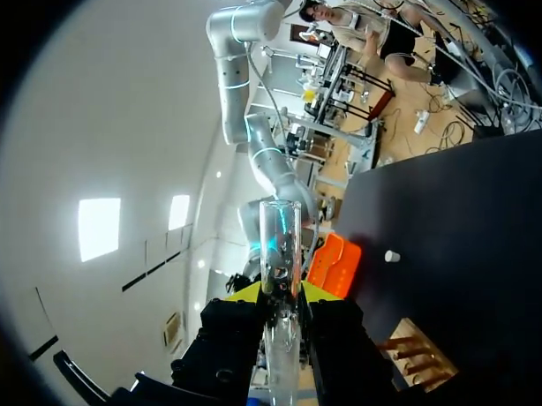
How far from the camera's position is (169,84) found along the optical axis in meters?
1.756

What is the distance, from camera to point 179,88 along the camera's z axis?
1.982 m

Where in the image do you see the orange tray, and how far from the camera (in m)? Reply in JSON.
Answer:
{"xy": [334, 265], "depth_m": 0.433}

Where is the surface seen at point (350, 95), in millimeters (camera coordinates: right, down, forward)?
(1713, -2424, 3419)

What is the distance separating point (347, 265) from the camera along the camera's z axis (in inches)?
17.30

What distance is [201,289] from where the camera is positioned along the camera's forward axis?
15.901 feet

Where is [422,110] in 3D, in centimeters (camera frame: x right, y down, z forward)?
(128.3, -82.9, 107.3)

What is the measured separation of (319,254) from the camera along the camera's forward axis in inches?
22.68

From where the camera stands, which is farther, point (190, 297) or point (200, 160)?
point (190, 297)

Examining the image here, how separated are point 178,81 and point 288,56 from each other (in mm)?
4344

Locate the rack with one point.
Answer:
(418, 354)

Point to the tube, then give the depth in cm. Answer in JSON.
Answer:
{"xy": [280, 258], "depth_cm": 8.7}

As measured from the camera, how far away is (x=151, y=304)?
2.311 metres

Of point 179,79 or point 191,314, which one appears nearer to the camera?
point 179,79

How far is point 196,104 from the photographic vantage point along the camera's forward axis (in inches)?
101.92

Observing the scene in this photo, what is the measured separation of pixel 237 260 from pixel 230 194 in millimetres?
1961

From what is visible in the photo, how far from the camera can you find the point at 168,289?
9.673ft

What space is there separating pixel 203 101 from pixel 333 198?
2.656 m

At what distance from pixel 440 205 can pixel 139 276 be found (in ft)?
9.824

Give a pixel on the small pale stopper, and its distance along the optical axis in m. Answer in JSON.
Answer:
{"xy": [392, 255], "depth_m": 0.288}

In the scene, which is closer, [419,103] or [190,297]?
[419,103]
